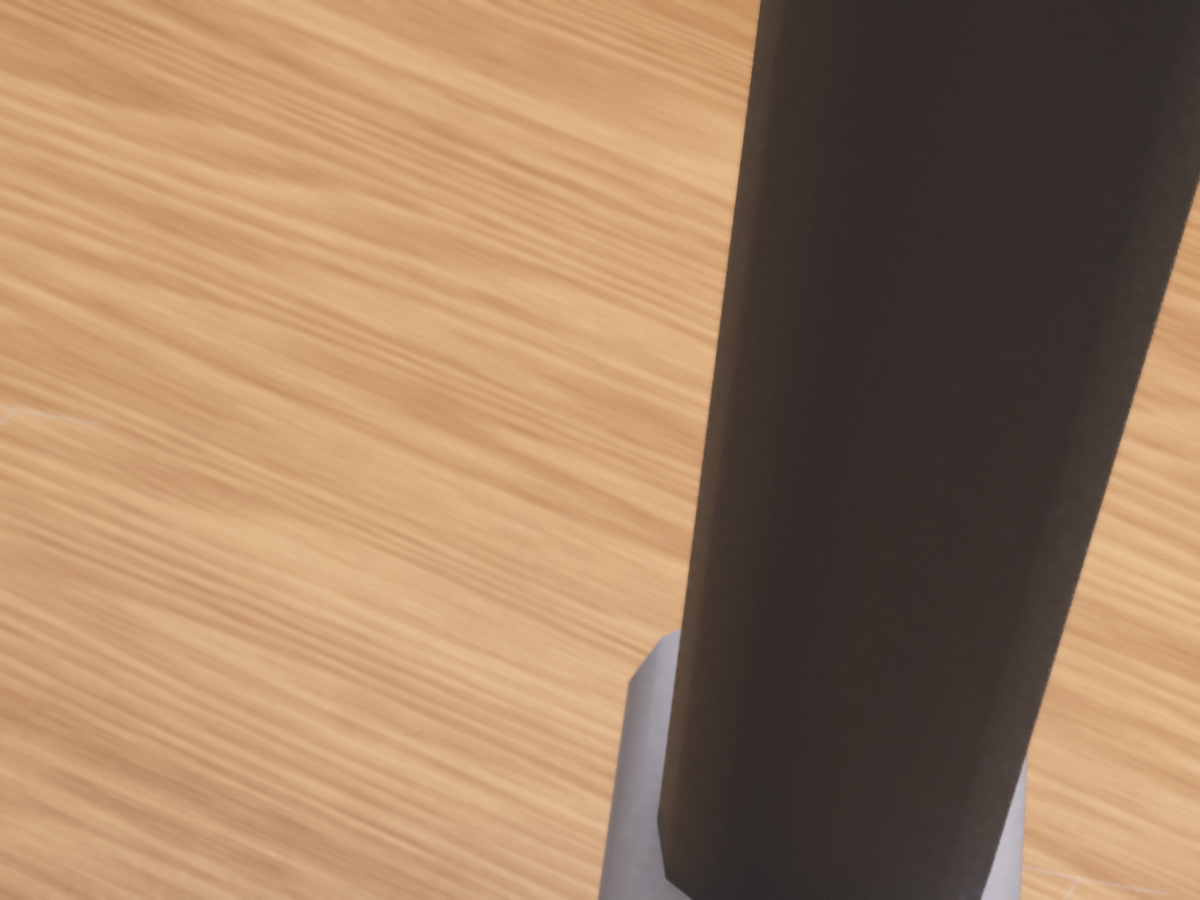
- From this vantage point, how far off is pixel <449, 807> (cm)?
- approximately 79.0 centimetres
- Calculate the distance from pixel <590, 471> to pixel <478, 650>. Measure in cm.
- approximately 6.7 centimetres
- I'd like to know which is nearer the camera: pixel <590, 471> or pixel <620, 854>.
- pixel <620, 854>
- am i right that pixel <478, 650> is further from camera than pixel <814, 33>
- yes
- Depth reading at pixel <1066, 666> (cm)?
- approximately 83.8 centimetres
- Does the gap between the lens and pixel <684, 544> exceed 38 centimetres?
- yes
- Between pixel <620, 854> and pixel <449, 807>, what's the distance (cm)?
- approximately 17.7 centimetres
